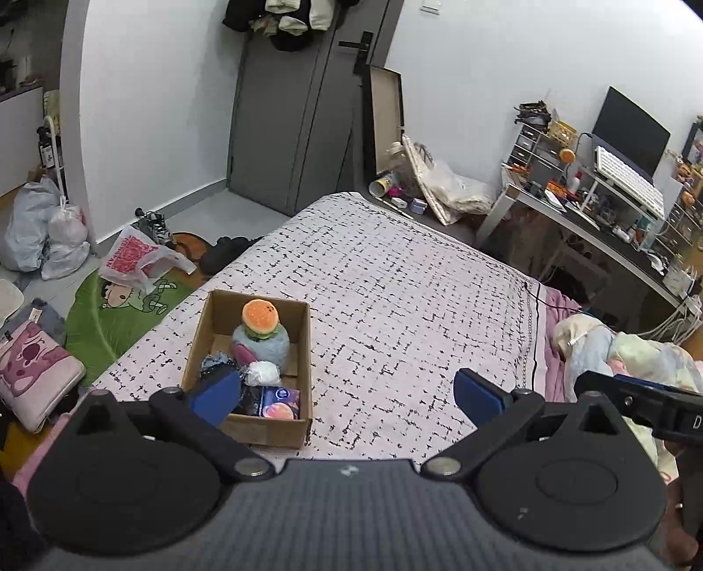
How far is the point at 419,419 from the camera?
1.552 feet

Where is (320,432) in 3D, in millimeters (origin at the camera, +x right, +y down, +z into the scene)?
(-40, 196, 433)

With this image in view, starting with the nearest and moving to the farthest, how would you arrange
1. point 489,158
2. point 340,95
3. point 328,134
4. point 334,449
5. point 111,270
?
point 334,449 < point 111,270 < point 489,158 < point 340,95 < point 328,134

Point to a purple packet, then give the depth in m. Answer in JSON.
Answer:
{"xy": [280, 403], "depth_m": 0.408}

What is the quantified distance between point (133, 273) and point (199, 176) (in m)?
0.780

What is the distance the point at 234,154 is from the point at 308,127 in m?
0.540

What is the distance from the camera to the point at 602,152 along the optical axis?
827 millimetres

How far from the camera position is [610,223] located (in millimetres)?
941

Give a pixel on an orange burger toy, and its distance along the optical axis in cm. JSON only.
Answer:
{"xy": [260, 318], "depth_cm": 44.3}

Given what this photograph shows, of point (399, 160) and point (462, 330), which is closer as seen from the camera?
point (462, 330)

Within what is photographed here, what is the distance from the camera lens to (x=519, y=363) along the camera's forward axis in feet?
1.978

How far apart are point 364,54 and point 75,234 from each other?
145.2 centimetres

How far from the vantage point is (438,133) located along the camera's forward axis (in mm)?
1228

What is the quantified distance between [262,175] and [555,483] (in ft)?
6.145

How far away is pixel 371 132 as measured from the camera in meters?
1.016

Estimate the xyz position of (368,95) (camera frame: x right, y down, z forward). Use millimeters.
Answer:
(67, -661, 950)

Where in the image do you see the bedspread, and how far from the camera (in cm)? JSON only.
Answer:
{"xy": [396, 281], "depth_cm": 72.7}

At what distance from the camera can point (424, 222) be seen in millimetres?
1049

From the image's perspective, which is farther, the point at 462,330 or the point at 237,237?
the point at 237,237

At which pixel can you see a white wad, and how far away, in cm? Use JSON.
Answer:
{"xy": [265, 372], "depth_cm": 40.7}

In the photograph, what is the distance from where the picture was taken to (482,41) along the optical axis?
0.925m
